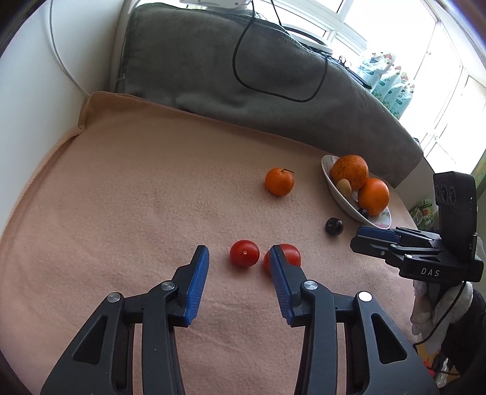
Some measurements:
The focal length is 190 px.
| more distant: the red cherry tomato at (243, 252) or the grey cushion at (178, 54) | The grey cushion |
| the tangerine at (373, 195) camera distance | 25.7 cm |
